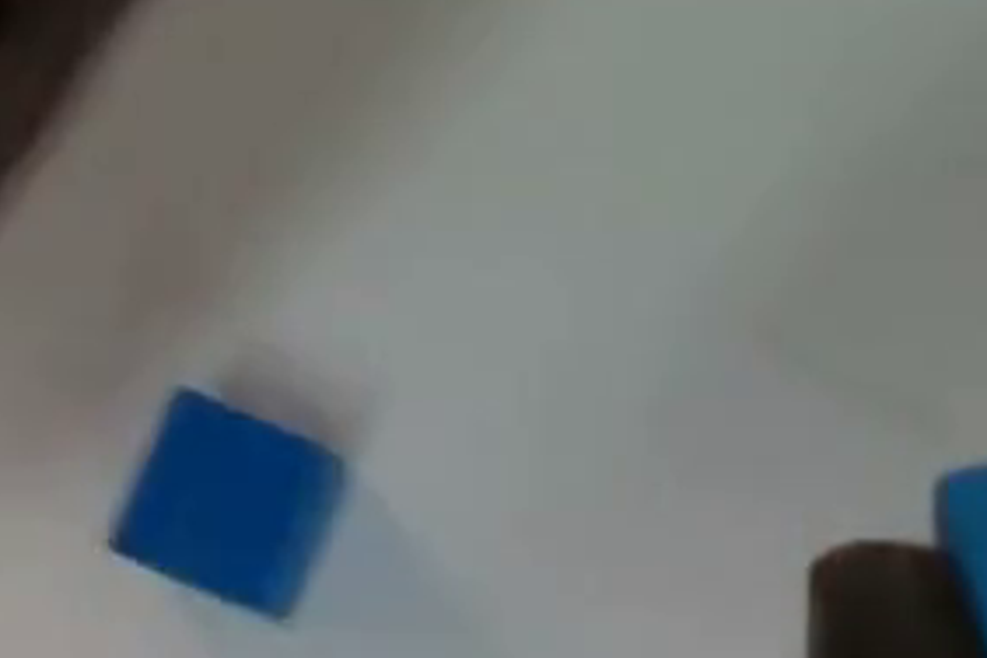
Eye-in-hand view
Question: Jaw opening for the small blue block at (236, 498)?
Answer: 33mm

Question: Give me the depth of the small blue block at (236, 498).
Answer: 350mm

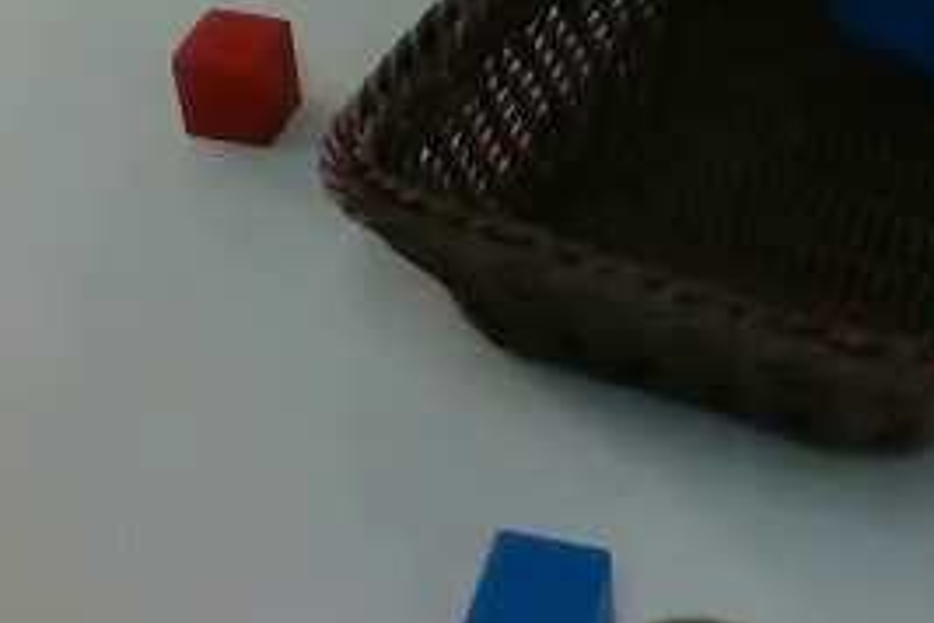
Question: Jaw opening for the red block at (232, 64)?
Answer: 37mm

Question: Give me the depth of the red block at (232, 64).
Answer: 640mm

